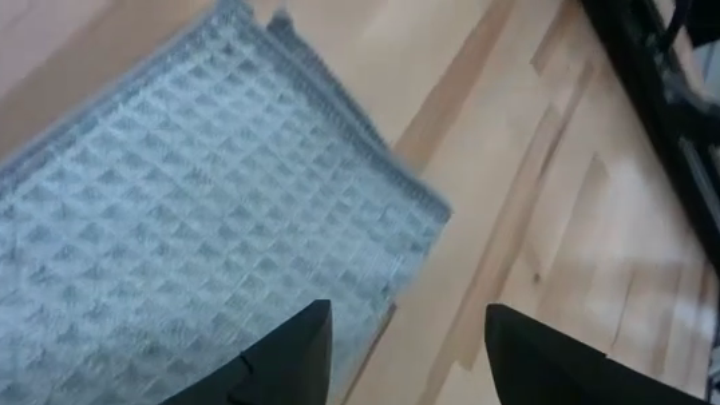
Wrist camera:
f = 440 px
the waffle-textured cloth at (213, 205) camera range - 14.0 centimetres
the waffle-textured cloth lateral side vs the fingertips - left
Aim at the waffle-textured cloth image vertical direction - up
